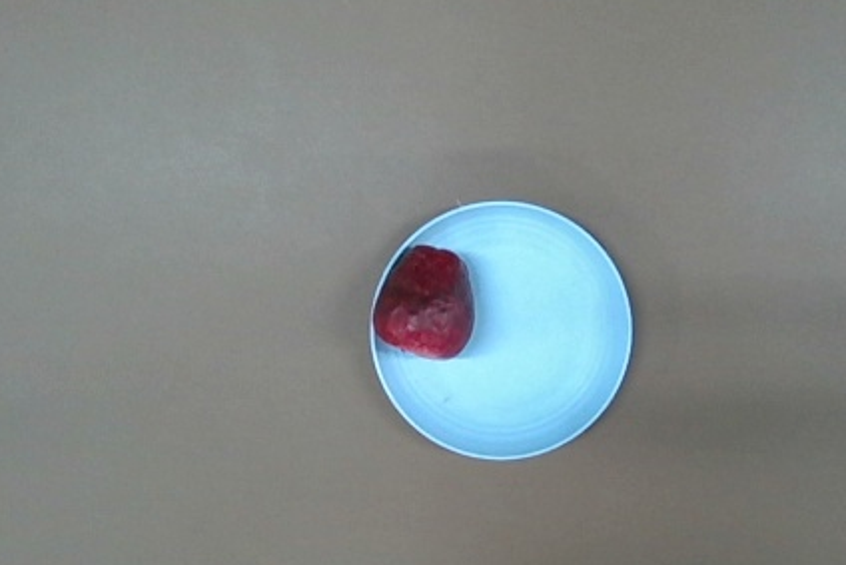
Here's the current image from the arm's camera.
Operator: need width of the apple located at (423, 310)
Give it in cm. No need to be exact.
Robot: 7 centimetres
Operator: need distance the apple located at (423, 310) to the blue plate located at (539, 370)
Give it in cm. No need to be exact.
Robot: 13 centimetres
